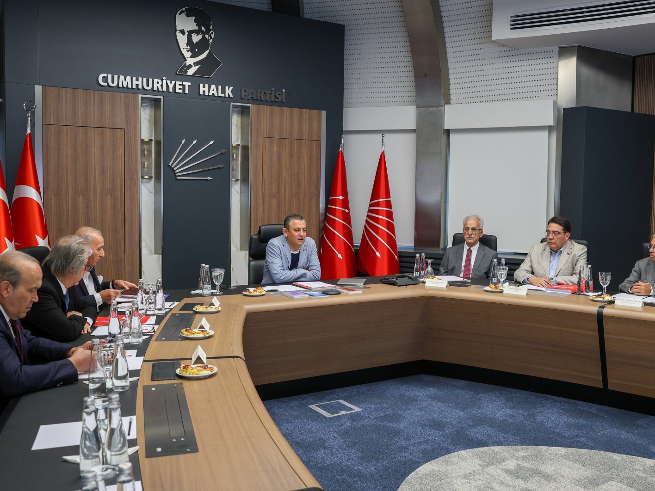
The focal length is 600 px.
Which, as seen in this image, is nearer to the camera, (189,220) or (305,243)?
(305,243)

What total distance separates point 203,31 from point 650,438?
5101mm

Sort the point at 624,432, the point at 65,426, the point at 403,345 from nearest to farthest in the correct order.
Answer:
the point at 65,426 → the point at 624,432 → the point at 403,345

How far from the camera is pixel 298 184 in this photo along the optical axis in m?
6.49

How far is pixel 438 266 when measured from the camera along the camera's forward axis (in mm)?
6629

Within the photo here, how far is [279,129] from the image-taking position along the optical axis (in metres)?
6.34

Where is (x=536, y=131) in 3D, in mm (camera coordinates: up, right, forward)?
(1198, 2186, 6226)

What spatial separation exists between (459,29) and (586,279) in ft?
11.3

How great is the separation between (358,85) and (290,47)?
107 centimetres

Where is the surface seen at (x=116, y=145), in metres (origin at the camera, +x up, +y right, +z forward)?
(0.93, -1.98, 5.62)

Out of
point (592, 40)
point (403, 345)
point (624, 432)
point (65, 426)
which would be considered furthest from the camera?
point (592, 40)

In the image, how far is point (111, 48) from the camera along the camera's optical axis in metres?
5.52

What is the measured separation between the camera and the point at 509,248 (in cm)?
649

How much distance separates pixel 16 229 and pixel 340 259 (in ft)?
10.5

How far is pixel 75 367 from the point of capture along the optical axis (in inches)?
88.5

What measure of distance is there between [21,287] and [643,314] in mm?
3330

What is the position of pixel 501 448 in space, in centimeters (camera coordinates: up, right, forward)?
(-113, 97, 331)

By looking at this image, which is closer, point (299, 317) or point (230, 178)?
point (299, 317)

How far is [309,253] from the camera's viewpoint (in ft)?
16.4

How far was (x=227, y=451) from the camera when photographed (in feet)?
5.42

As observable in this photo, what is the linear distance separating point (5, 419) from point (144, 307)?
157 centimetres

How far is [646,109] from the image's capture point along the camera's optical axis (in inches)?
251

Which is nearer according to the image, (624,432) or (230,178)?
(624,432)
